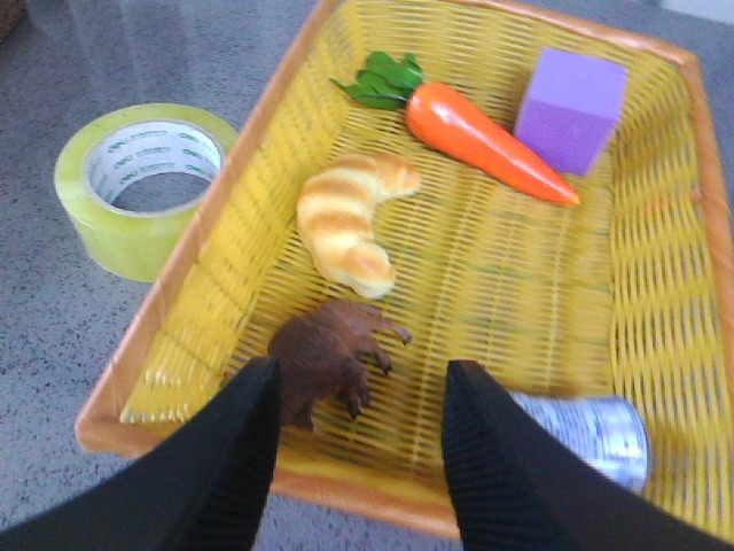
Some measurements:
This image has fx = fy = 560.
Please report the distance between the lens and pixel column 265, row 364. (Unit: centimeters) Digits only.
10.8

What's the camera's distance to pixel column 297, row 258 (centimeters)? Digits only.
35.5

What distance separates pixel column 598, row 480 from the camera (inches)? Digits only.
2.9

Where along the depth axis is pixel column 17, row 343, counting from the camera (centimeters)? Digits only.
31.3

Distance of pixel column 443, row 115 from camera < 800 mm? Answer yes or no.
yes

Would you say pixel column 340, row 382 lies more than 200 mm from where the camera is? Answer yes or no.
yes

